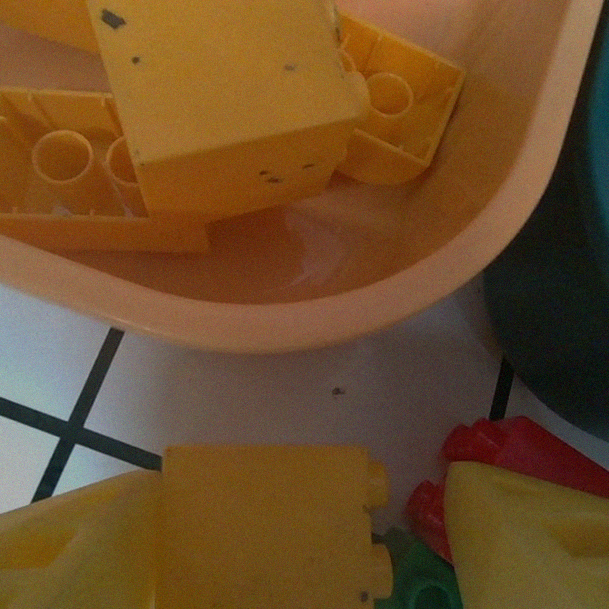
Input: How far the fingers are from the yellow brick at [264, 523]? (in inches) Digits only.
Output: 0.3
